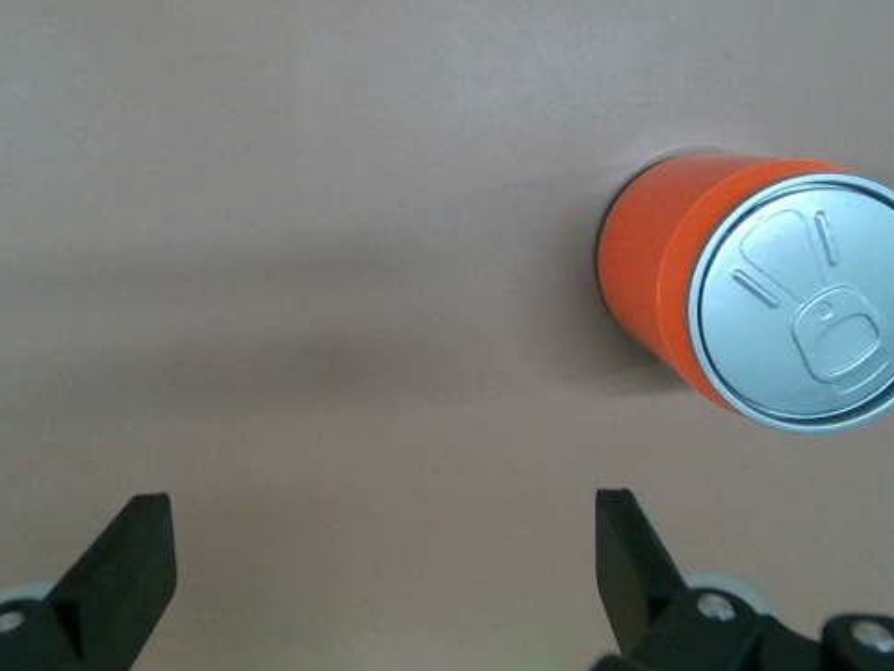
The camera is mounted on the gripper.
Is 21 cm more than the distance from the fingertips to the grey lid?
No.
Is 10 cm more than the distance from the fingertips to the can?
No.
